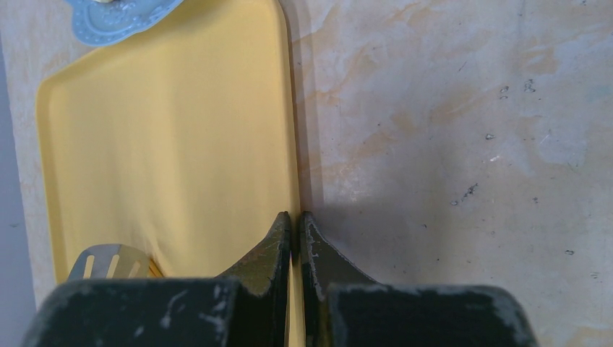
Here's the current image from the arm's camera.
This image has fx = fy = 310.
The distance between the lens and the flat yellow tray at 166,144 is twenty-one centimetres.
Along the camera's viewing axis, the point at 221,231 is eighteen centimetres out.
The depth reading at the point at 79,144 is twenty-eight centimetres.
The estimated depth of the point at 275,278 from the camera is eight centimetres.
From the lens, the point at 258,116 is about sixteen centimetres away.
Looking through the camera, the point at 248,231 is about seventeen centimetres away.
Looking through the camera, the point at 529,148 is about ten centimetres away.
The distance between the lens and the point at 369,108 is thirteen centimetres.
